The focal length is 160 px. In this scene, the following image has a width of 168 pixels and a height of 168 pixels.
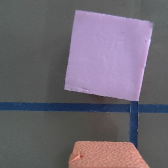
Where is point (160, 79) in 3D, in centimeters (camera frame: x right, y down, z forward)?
(8.6, -0.5, 17.8)

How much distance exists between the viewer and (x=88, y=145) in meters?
0.143

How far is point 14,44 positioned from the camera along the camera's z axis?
0.622ft

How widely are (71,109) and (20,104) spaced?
5.9 cm

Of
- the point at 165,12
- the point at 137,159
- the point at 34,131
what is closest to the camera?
the point at 137,159

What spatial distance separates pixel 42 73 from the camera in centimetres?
18.9

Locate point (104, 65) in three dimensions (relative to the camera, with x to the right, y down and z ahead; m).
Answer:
(0.016, -0.015, 0.128)

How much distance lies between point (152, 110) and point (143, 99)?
0.016 metres

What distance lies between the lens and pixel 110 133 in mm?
187

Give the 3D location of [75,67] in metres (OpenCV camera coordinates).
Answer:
(-0.007, -0.013, 0.130)

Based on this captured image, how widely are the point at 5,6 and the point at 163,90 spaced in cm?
20.1

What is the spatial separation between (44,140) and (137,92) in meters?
0.126

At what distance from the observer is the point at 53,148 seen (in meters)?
0.193

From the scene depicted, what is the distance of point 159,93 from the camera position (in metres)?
0.179

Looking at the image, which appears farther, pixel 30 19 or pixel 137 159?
pixel 30 19

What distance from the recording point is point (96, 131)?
18.8cm

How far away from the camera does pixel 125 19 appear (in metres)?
0.123

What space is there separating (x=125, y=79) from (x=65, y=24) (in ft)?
0.327

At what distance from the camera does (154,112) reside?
0.594 feet

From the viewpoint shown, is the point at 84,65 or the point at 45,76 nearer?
the point at 84,65

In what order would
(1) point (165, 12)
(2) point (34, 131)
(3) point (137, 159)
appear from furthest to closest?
(2) point (34, 131)
(1) point (165, 12)
(3) point (137, 159)

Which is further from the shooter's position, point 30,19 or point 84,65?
point 30,19

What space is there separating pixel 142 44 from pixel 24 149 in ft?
0.574
